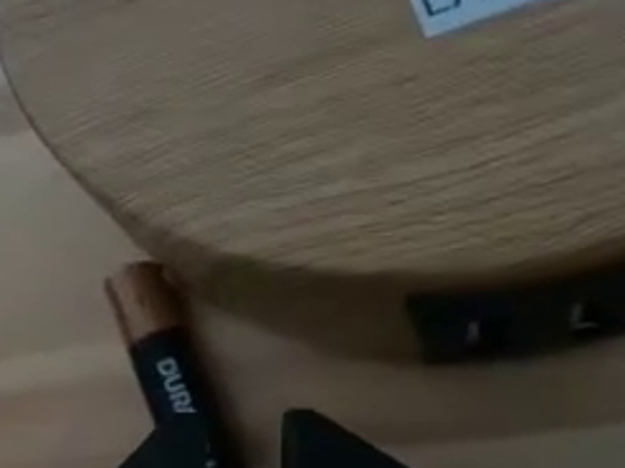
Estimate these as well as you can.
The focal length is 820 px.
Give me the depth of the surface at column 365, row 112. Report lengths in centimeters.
10 centimeters
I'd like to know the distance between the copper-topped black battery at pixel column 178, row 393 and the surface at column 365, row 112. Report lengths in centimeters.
5 centimeters
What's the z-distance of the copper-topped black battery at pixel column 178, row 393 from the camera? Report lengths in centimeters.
12 centimeters
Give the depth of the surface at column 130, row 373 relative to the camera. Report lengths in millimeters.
131 millimeters
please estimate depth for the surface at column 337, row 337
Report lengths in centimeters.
12 centimeters
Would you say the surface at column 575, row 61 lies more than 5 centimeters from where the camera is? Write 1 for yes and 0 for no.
1
